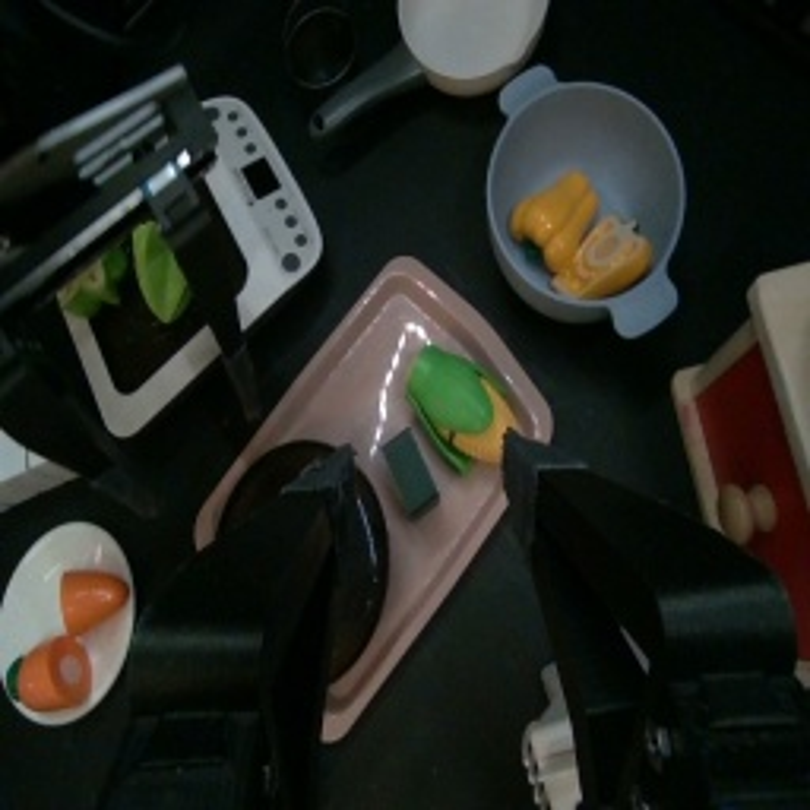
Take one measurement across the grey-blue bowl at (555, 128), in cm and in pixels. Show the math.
Real span ≈ 11.9 cm
Edges: (489, 193), (681, 211)
Span in the image = sqrt((681 - 489)^2 + (211 - 193)^2) = 193 px
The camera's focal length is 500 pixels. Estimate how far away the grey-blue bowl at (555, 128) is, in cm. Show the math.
Distance = focal length * real span / span in the image = 500 * 11.9 / 193 = 30.8 cm
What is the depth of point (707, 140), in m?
0.38
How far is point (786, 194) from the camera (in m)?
0.36
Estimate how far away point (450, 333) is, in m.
0.36
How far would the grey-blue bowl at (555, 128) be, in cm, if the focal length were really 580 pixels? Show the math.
Distance = focal length * real span / span in the image = 580 * 11.9 / 193 = 35.8 cm
